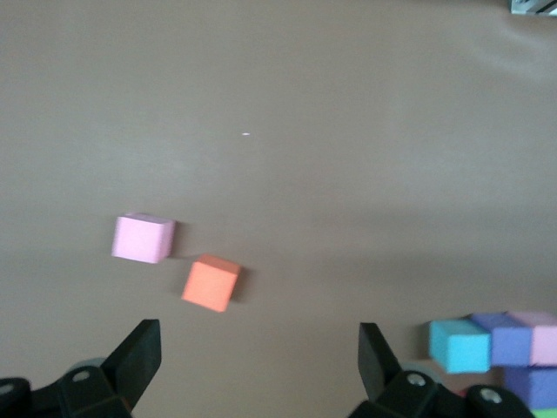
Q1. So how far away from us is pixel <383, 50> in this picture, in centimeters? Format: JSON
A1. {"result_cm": 52.5}

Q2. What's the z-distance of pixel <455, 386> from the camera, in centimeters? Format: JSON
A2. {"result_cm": 57.2}

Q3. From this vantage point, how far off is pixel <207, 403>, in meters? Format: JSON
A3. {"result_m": 0.567}

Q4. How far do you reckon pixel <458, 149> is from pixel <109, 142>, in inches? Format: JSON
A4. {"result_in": 21.9}

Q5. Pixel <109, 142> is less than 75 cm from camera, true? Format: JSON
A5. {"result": true}

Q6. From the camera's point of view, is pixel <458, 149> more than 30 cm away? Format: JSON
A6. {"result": true}

